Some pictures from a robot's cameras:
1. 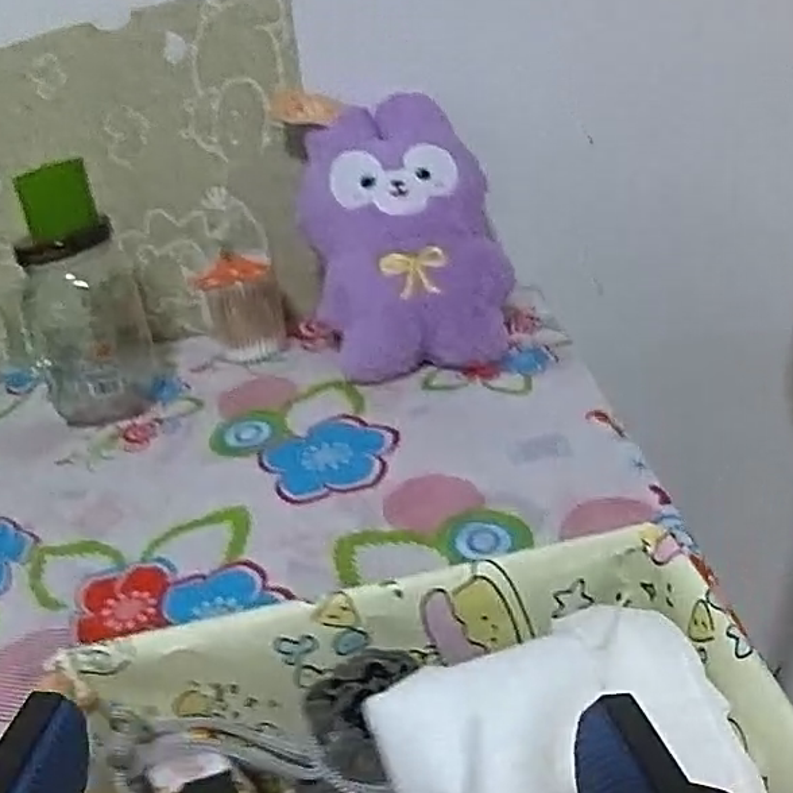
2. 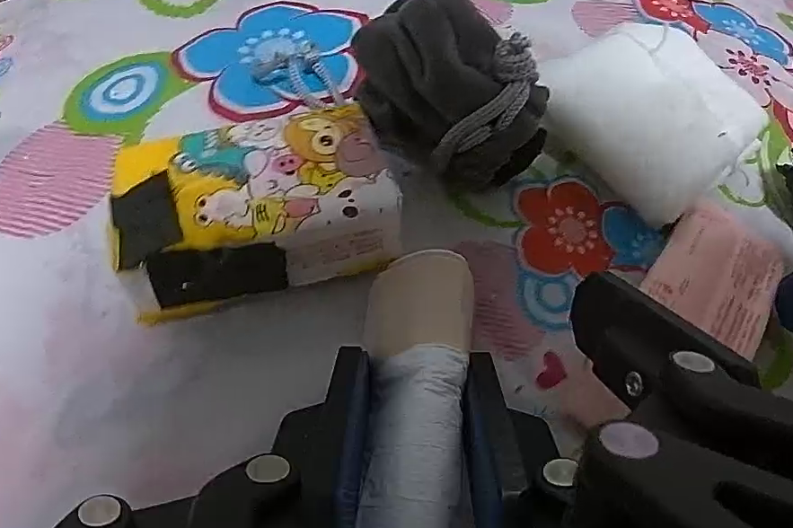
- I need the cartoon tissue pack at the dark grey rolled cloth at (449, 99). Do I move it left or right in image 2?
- Right
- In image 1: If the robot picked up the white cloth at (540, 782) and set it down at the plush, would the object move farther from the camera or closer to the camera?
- Farther
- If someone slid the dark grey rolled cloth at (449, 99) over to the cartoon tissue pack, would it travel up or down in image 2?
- Down
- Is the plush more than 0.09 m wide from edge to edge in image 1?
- Yes
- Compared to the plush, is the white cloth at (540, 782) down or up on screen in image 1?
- Down
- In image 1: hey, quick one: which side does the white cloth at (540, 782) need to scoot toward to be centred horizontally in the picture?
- Left
